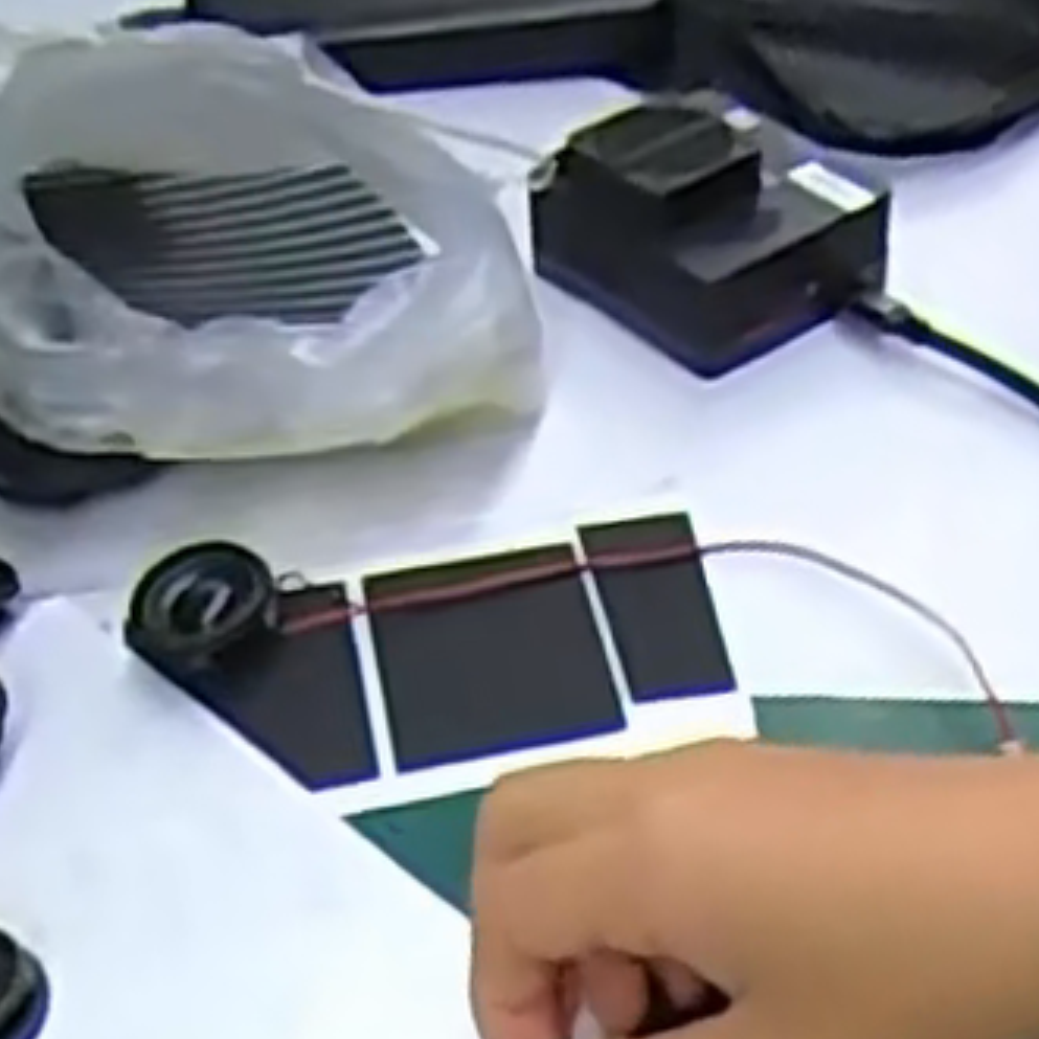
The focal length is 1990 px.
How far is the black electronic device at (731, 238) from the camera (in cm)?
54.6
